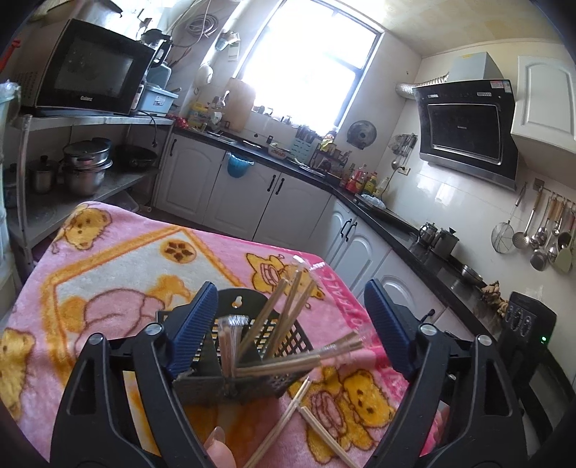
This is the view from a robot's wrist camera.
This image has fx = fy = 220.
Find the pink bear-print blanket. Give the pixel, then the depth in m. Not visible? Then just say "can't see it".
(126,259), 0.36 m
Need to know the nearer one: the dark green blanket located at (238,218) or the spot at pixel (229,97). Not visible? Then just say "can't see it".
can't see it
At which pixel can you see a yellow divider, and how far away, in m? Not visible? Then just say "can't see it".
can't see it
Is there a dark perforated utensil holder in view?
yes
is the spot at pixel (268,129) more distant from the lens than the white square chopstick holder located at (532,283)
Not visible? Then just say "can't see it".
can't see it
